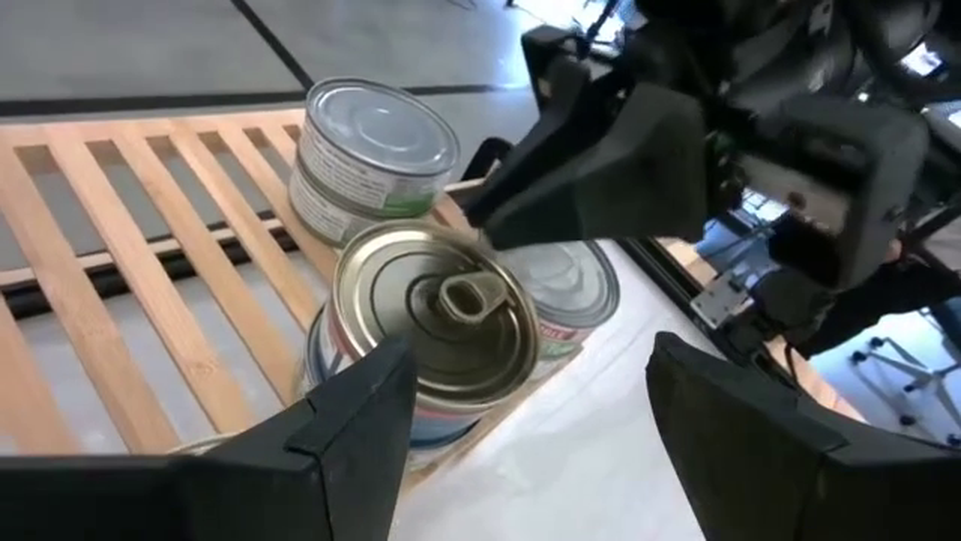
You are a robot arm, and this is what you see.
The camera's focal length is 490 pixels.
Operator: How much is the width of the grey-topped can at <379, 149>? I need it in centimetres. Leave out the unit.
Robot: 7.9
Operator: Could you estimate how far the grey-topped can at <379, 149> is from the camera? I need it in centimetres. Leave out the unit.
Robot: 25.5
